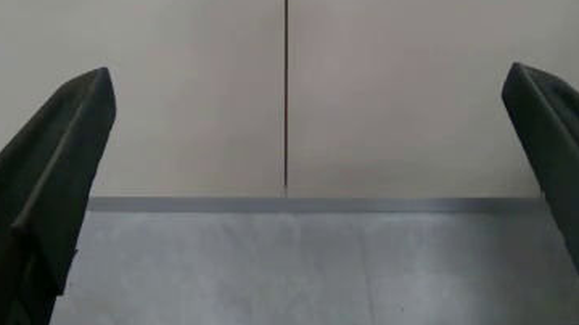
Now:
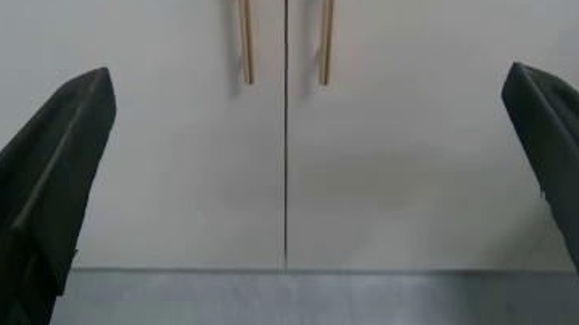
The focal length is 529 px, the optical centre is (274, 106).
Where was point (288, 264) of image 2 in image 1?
[289, 192]
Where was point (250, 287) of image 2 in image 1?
[244, 225]
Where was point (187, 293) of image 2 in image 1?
[170, 233]
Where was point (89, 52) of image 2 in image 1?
out of view
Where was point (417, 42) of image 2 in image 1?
out of view
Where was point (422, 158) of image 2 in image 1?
[455, 31]
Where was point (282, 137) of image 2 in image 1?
out of view
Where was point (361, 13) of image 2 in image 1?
out of view
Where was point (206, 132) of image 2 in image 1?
out of view
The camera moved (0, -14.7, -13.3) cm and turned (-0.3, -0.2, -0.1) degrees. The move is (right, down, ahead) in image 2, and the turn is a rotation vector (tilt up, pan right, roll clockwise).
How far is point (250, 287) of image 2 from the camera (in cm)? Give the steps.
In image 1: (244, 225)
Lens distortion: small
Without the rotation = (244, 225) rotated by (0.3, 0.2, 0.1) degrees = (246, 222)
Shift in y = 222 - 287 = -65 px
Pixels from centre = 222 - 106 = 116 px
Depth = (focal length * move down - pixels from centre * move ahead) / shift = (529 * (-14.7) - 116 * (-13.3)) / (-65) = (-7776.3 - (-1542.8)) / (-65) = -6233.5 / (-65) = 95.9 cm
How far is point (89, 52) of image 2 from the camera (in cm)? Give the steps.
In image 1: out of view, so can't triangulate
Estimated depth: about 54.3 cm
